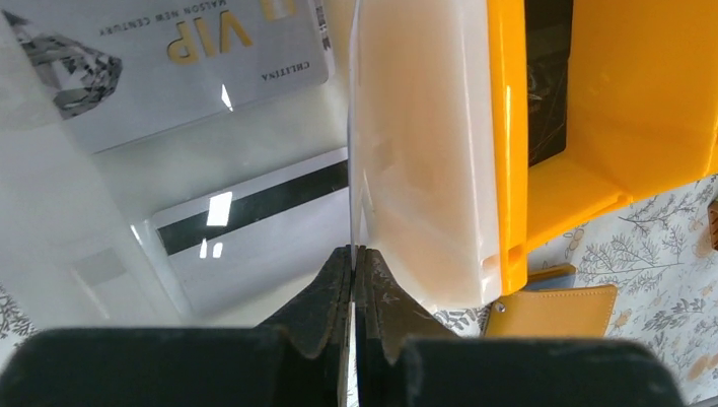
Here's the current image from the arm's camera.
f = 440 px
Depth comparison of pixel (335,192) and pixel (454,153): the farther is pixel (335,192).
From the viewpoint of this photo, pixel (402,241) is 18.9 centimetres away.
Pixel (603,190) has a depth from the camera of 22.2 centimetres.
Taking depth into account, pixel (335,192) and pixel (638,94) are 14.5 centimetres apart.
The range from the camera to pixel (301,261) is 20.6 centimetres.
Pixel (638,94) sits 19.5 centimetres from the camera.
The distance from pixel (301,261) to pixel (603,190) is 15.8 centimetres.
